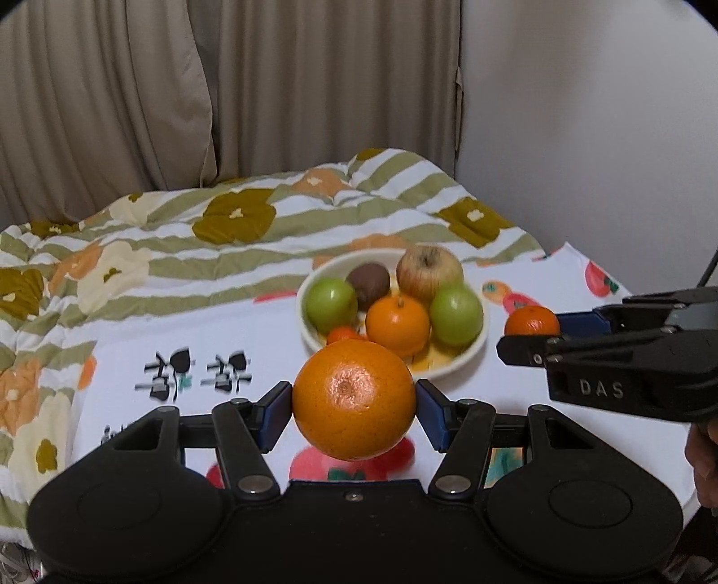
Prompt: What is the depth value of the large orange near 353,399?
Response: 5.1 inches

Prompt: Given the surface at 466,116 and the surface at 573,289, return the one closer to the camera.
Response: the surface at 573,289

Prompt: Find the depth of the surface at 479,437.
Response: 3.2 inches

